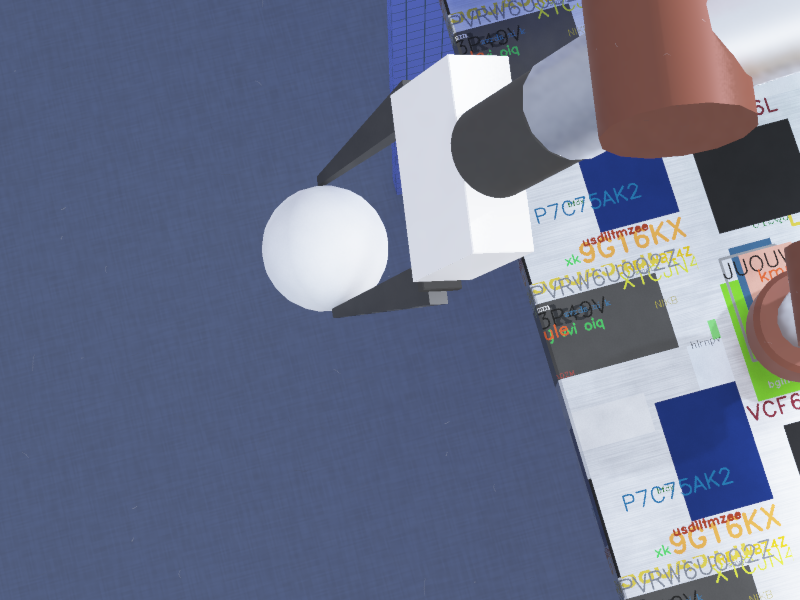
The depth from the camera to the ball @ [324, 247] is 0.9 m.
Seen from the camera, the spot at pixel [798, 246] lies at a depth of 1.1 m.
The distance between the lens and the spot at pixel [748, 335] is 1.2 m.
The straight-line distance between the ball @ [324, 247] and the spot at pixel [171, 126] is 1.3 m.
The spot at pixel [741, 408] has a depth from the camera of 1.2 m.
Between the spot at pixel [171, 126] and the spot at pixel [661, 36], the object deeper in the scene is the spot at pixel [171, 126].
